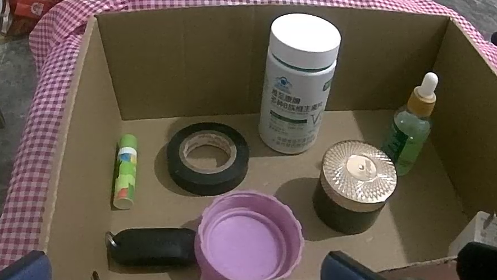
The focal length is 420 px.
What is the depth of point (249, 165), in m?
0.358
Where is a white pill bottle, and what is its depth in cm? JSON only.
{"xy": [299, 84], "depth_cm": 30.6}
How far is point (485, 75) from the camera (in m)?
0.276
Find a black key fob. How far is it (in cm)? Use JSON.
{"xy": [149, 246], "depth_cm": 29.7}
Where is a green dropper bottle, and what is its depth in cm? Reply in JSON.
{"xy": [410, 128], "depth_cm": 30.8}
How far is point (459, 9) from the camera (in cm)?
143.7
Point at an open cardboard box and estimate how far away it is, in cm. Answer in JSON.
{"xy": [82, 134], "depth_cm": 25.9}
